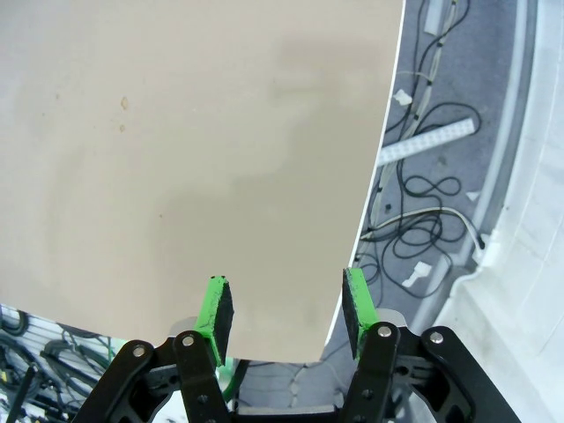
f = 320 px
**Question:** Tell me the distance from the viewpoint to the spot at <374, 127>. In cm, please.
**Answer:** 26.5cm

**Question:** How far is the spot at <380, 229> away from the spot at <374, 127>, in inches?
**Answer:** 40.6in

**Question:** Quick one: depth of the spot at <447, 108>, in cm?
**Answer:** 108.8cm

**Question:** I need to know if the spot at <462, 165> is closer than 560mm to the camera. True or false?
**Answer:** false

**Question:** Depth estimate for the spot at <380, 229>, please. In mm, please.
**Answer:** 1241mm

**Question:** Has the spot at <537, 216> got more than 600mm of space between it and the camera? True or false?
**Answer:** true

